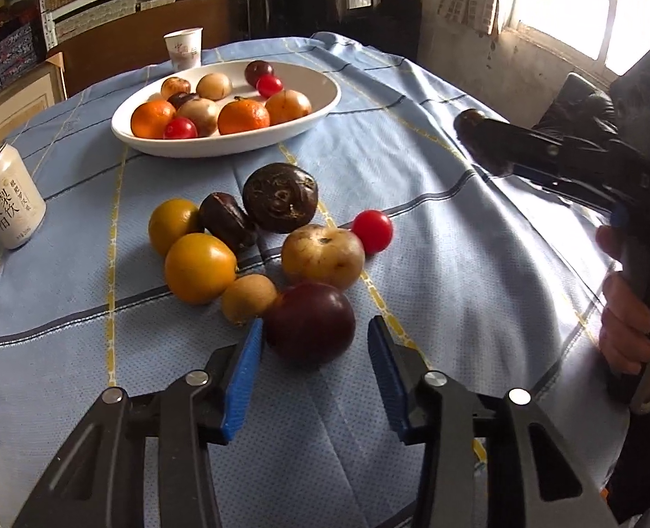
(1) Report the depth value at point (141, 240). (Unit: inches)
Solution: 6.9 inches.
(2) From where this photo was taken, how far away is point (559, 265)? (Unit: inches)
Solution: 7.6 inches.
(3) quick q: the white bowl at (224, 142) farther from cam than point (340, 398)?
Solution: Yep.
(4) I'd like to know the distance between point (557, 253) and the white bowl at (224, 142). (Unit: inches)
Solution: 11.7 inches.
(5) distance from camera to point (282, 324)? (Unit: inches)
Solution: 4.7 inches.
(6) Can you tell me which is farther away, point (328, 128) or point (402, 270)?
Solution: Point (328, 128).
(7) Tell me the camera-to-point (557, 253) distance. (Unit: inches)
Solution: 8.0 inches.
